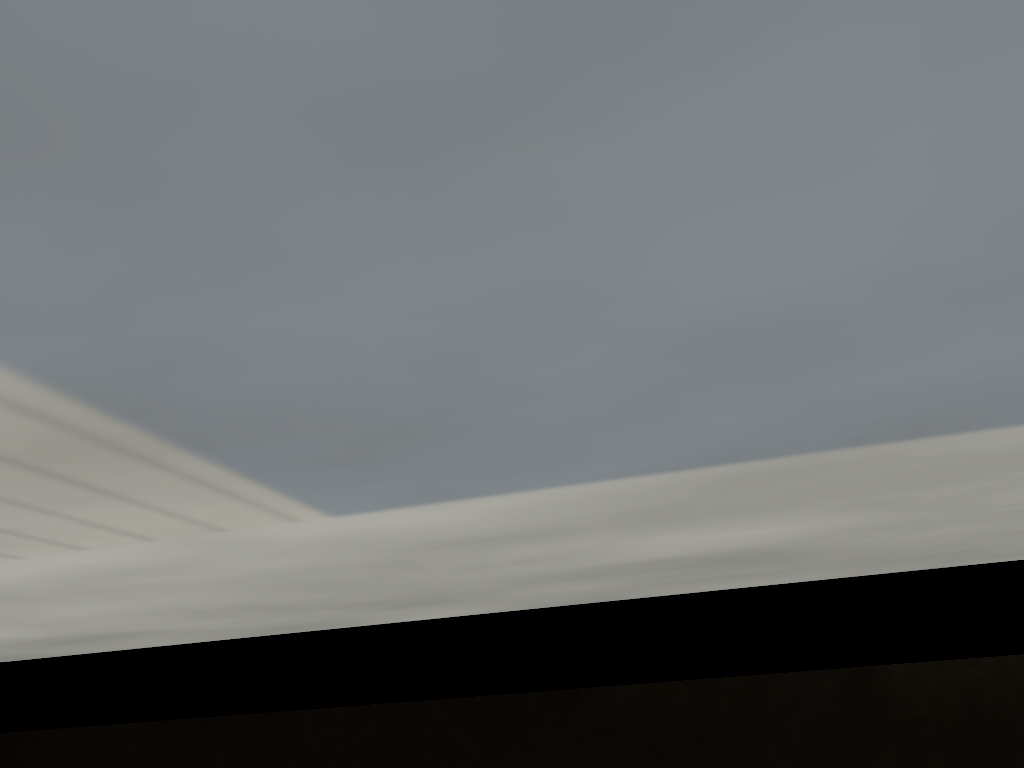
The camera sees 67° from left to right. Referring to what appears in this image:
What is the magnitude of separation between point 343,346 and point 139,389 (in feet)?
0.744

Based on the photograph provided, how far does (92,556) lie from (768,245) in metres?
1.359

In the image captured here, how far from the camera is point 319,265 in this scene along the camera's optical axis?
23.05 inches

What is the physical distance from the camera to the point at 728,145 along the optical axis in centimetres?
48.9

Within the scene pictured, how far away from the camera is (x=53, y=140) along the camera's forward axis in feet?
1.466

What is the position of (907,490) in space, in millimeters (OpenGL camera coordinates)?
(705, -190, -1380)

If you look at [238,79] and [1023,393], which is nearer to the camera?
[238,79]

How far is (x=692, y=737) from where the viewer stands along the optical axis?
224.8 centimetres

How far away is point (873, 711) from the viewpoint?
215.6 cm

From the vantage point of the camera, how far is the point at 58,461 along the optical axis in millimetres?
949

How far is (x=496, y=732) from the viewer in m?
2.391

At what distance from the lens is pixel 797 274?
2.117 feet

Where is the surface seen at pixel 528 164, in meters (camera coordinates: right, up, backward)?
(0.011, 0.140, -0.494)

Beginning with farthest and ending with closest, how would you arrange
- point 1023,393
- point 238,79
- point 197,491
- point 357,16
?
point 197,491
point 1023,393
point 238,79
point 357,16

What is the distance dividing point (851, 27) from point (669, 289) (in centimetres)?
27.2

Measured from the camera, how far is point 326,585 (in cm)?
189.9

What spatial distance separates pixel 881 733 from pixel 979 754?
0.238m

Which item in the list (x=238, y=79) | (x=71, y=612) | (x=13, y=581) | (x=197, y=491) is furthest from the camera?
(x=71, y=612)

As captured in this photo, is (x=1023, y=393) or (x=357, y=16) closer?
(x=357, y=16)

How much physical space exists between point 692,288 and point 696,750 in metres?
1.982

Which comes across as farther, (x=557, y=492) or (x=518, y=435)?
(x=557, y=492)

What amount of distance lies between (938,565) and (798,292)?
6.505 feet

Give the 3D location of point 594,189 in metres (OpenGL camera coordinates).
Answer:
(0.056, 0.131, -0.522)
